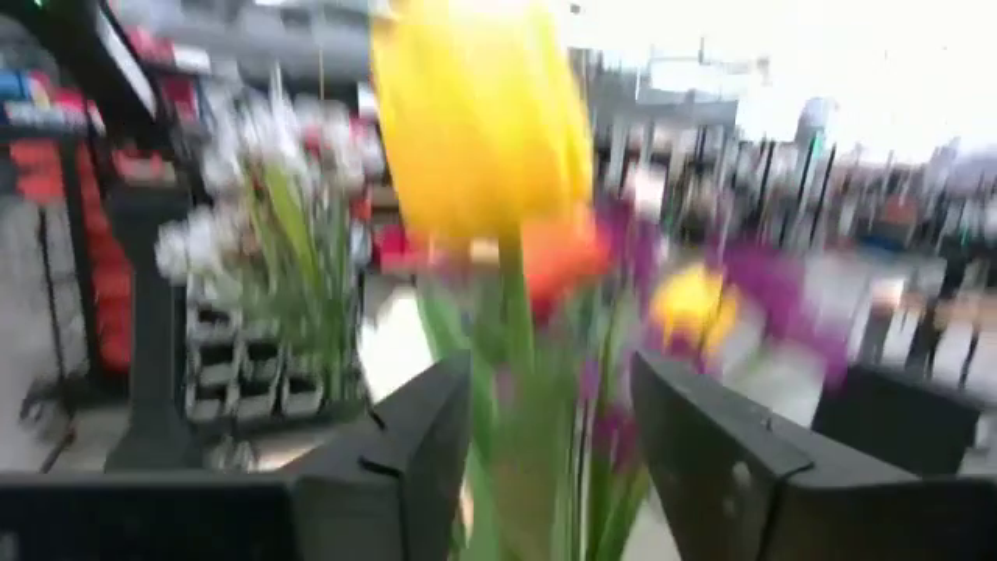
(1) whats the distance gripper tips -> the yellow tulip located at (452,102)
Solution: 6.6 cm.
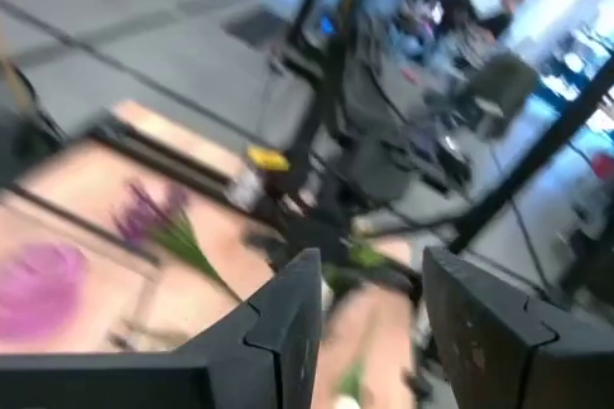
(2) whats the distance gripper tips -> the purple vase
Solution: 33.8 cm.
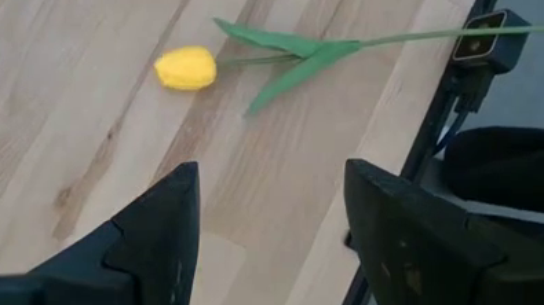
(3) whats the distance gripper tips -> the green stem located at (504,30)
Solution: 32.3 cm.
